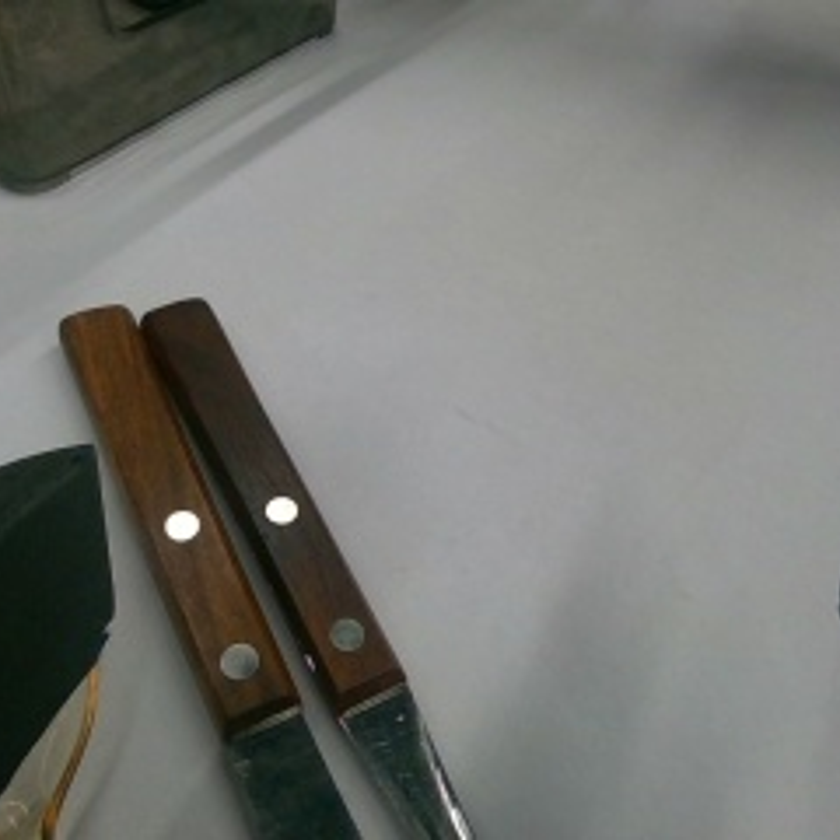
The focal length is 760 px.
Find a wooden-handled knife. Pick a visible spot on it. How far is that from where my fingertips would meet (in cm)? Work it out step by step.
Where the fingertips would meet: pixel (471, 471), depth ≈ 11.4 cm
Wooden-handled knife: pixel (348, 649), depth ≈ 12.5 cm
Forward = object depth - fingertip depth = 12.5 - 11.4 = 1.1 cm
Right of the fingertips ≈ -1.9 cm
Down from the fingertips ≈ 3.0 cm
Straight-line distance = sqrt(forward^2 + right^2 + down^2) = sqrt(1.1^2 + (-1.9)^2 + 3.0^2) = 3.7 cm
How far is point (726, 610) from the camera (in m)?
0.151
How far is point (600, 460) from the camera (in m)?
0.172
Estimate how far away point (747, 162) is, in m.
0.268
